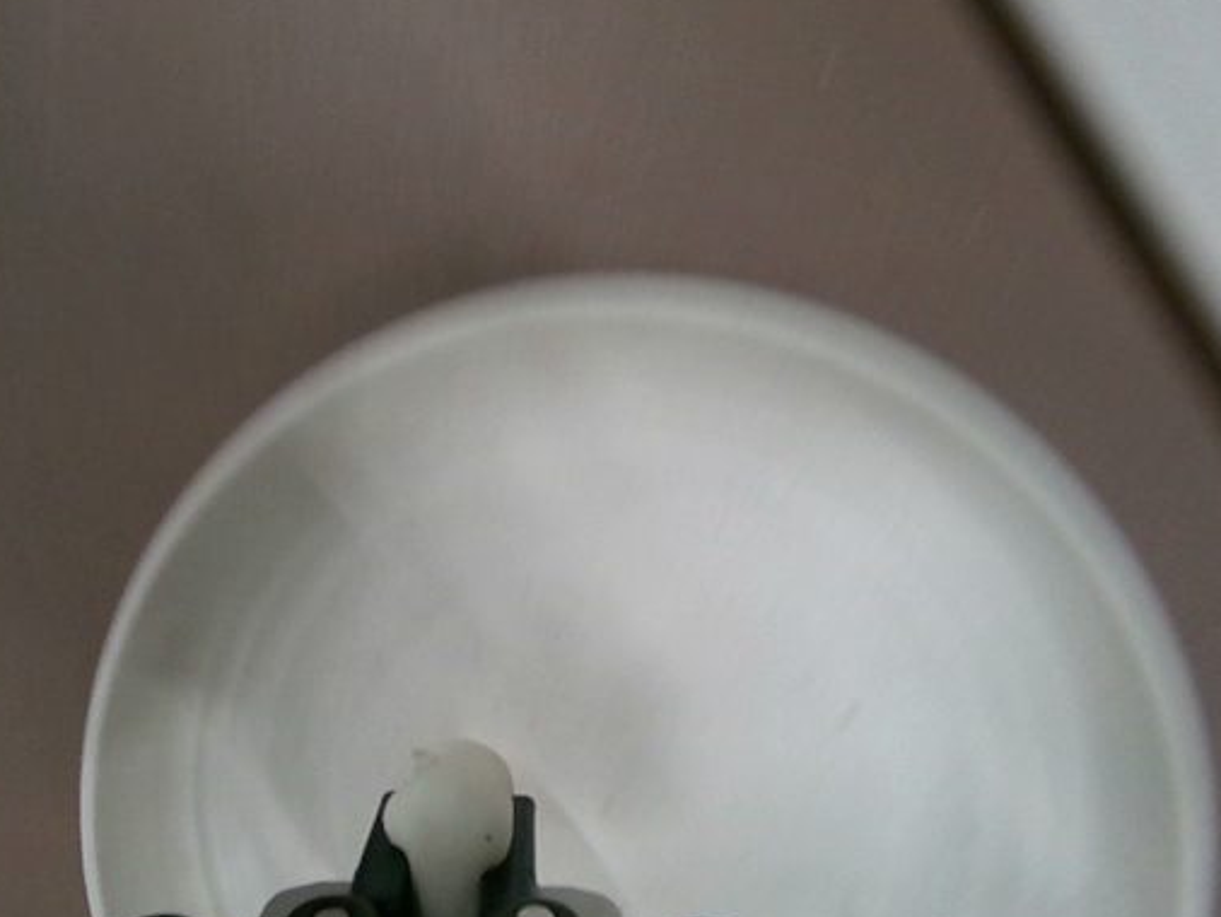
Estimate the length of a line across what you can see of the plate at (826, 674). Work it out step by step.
True size: about 20.3 cm
Opposite edges: (145, 557), (1206, 753)
Size in the image = sqrt((1206 - 145)^2 + (753 - 557)^2) = 1079 px
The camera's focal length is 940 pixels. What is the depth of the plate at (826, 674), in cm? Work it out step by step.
Distance = focal length * true size / size in the image = 940 * 20.3 / 1079 = 17.7 cm
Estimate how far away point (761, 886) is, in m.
0.184
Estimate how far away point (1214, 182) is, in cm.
16.3
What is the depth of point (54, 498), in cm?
19.7
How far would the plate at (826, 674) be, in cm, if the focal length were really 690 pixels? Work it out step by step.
Distance = focal length * true size / size in the image = 690 * 20.3 / 1079 = 13.0 cm
